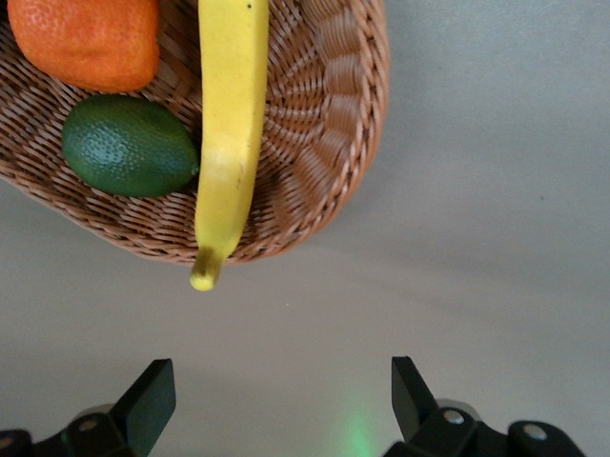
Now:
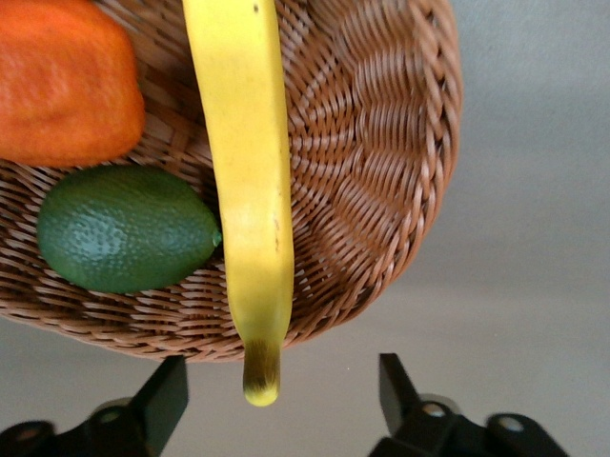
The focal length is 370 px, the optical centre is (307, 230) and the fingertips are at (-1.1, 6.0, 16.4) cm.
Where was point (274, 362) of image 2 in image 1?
[216, 264]
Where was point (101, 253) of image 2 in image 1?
[107, 160]
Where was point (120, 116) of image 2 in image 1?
[139, 62]
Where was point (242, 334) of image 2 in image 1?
[199, 242]
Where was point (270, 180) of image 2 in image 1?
[242, 133]
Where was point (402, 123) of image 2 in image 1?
[348, 112]
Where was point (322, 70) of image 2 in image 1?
[303, 57]
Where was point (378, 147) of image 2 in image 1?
[333, 126]
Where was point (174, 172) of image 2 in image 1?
[174, 112]
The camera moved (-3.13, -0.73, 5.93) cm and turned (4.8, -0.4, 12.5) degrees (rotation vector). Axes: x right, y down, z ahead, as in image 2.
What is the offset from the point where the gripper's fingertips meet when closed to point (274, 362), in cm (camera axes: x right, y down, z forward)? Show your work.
Same point in image 1: (216, 264)
Lens distortion: small
With the camera's turn undone = (216, 264) rotated by (-4.8, 0.4, -12.5) degrees = (231, 314)
Disparity in y = 314 - 362 = -48 px
Pixels from centre = 314 - 230 = 84 px
Depth = (focal length * move down - pixels from centre * move ahead) / disparity = (370 * (-0.73) - 84 * 5.93) / (-48) = (-270.1 - 498.12) / (-48) = -768.22 / (-48) = 16.0 cm
Right of the camera = (x - centre x) * depth / focal length = (274 - 307) * 16.0 / 370 = -1.4 cm
Down from the camera = (y - centre y) * depth / focal length = (362 - 230) * 16.0 / 370 = 5.7 cm
From the fingertips = (right, down, depth) - fingertips = (-1.4, 5.7, 16.0) - (-1.1, 6.0, 16.4) = (-0.3, -0.3, -0.4) cm
Is that point where the fingertips would close? yes
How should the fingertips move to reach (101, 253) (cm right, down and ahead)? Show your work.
Same point in image 1: (107, 160)
Lens distortion: small, but the point shifts too little to triangulate reliably
Depth ≈ 16.5 cm
Right of the camera = (x - centre x) * depth / focal length = (101 - 307) * 16.5 / 370 = -9.2 cm
Down from the camera = (y - centre y) * depth / focal length = (253 - 230) * 16.5 / 370 = 1.0 cm
From the fingertips = (right, down, depth) - fingertips = (-9.2, 1.0, 16.5) - (-1.1, 6.0, 16.4) = (-8.1, -5.0, 0.1) cm
Is that point where the fingertips would close? no
